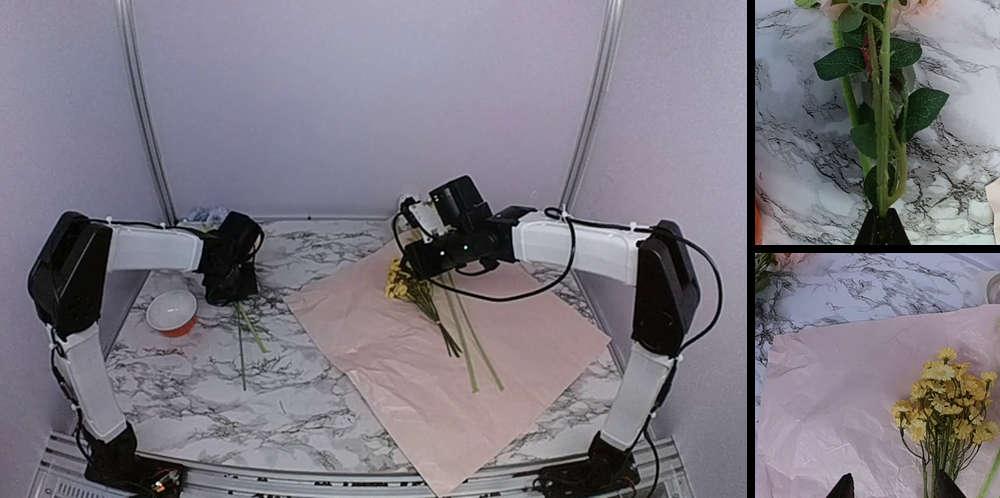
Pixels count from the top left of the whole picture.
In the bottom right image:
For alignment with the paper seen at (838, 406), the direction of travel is left.
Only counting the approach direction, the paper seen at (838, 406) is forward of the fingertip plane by 14.3 cm.
